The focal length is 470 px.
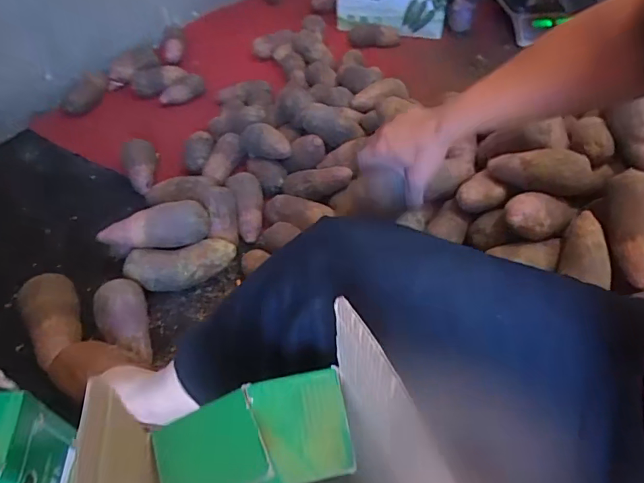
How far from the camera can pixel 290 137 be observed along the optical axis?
1.020 m

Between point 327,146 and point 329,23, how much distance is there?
797mm

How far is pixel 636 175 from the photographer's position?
752 millimetres

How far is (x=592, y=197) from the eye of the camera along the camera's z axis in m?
0.838

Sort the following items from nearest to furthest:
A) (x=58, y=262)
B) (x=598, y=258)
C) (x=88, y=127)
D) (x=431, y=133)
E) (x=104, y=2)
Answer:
1. (x=431, y=133)
2. (x=598, y=258)
3. (x=58, y=262)
4. (x=88, y=127)
5. (x=104, y=2)

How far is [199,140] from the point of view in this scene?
107.3 centimetres

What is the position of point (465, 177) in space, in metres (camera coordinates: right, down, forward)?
(0.266, -0.118, 0.865)

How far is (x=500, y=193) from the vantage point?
0.826 metres

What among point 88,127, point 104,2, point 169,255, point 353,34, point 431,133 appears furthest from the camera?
point 353,34

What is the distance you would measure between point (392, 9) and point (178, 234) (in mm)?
1115

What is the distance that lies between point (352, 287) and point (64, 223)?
84.3cm

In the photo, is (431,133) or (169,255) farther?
(169,255)

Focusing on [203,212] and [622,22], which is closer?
[622,22]

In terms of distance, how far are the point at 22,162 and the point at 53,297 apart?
55.5 cm

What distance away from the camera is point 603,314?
37.8 cm

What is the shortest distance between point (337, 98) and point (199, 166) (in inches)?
13.55

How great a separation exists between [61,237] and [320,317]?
0.804 m

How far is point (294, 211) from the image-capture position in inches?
35.13

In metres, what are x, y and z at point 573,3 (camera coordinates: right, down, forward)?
(0.650, -0.615, 1.206)

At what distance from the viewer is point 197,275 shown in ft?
2.655

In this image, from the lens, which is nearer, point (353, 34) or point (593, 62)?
point (593, 62)

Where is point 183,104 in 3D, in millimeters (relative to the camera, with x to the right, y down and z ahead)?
(-378, -373, 1270)

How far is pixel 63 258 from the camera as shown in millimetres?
925
